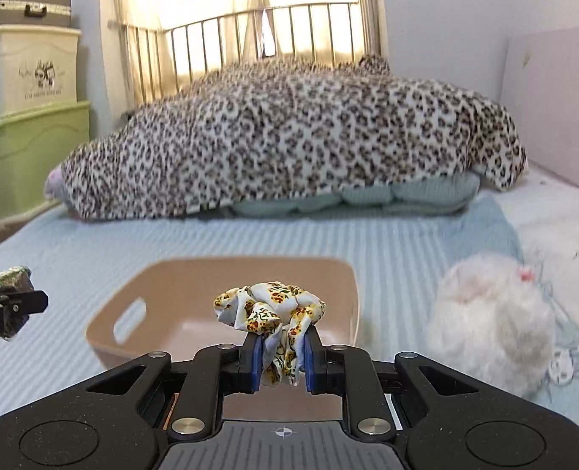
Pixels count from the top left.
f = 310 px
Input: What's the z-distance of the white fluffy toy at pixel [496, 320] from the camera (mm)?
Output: 272 millimetres from the camera.
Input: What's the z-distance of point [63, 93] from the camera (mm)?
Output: 1148 millimetres from the camera.
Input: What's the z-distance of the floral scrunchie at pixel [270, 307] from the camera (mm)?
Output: 124 millimetres from the camera.
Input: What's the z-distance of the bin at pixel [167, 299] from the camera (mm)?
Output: 443 millimetres from the camera.
